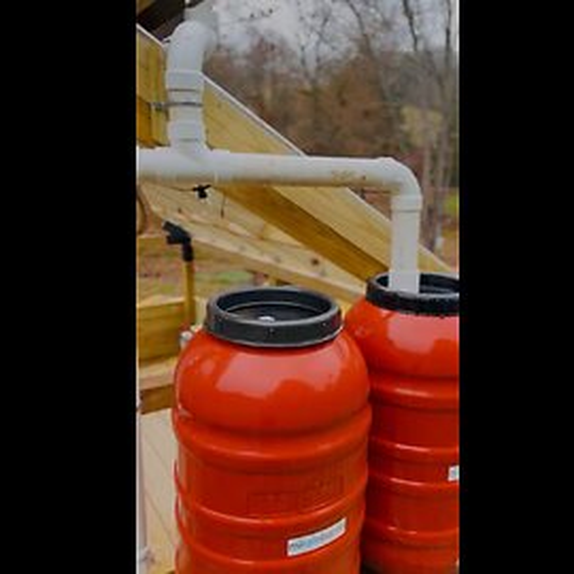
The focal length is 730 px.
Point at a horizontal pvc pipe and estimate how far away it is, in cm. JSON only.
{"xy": [298, 177], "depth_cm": 229.2}
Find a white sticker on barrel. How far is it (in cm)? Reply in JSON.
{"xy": [315, 541], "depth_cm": 208.0}
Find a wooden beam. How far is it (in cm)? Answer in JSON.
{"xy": [281, 205], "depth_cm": 294.2}
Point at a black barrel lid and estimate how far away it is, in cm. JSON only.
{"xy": [273, 317], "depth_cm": 216.1}
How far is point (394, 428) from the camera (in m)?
2.33
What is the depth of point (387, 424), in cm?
234.0
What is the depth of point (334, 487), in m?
2.09
